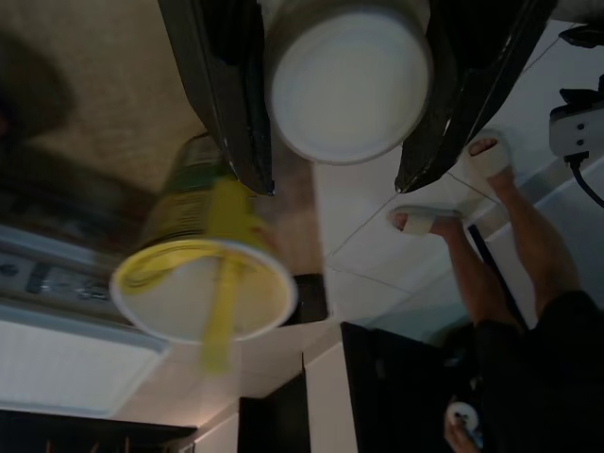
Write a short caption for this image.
Gripper holding a round white object near a cup
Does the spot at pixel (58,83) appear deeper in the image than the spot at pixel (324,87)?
yep
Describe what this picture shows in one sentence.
In a dim, blurry view, black gripper jaws hold a round white object near a yellow and green cup, while a person in slippers stands on a tiled floor.
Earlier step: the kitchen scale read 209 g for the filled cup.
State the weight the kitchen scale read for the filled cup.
The scale read 209 g for the filled cup.
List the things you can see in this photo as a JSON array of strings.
["black gripper jaws", "round white object between the jaws", "yellow and green paper cup", "person's legs", "light-coloured slippers", "tiled floor", "brown surface", "white device with a dark cable"]
